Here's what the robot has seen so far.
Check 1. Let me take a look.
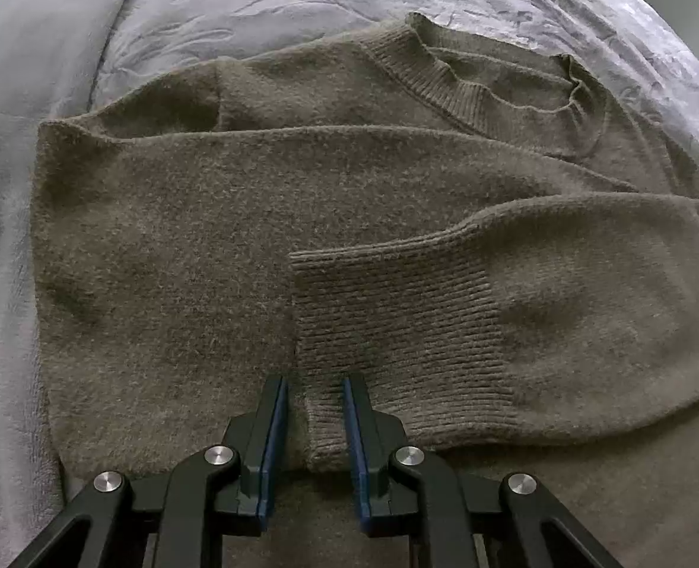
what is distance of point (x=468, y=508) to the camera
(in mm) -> approximately 65 millimeters
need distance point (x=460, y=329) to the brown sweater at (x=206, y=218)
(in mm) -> approximately 100 millimeters
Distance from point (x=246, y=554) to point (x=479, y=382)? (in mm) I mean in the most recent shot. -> approximately 102 millimeters
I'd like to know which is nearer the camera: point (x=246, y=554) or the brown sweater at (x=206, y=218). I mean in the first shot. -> point (x=246, y=554)
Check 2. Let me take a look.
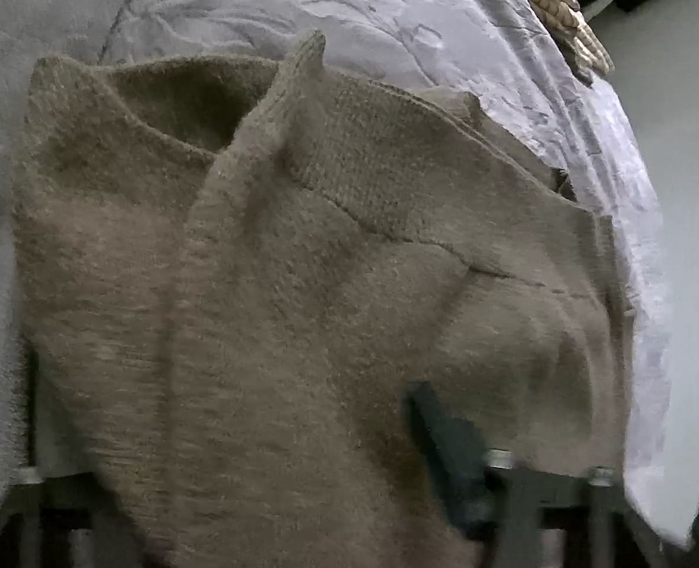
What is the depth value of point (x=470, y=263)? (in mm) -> approximately 171 millimeters
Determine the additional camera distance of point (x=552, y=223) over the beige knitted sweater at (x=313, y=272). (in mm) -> approximately 110 millimeters
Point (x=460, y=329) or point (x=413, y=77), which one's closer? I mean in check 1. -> point (x=460, y=329)
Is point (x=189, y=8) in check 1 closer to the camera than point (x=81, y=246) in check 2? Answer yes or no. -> no
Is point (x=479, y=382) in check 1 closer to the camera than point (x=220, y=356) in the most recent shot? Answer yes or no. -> no
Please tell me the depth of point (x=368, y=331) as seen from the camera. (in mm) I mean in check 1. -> approximately 124 millimeters
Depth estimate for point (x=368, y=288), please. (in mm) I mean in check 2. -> approximately 137 millimeters
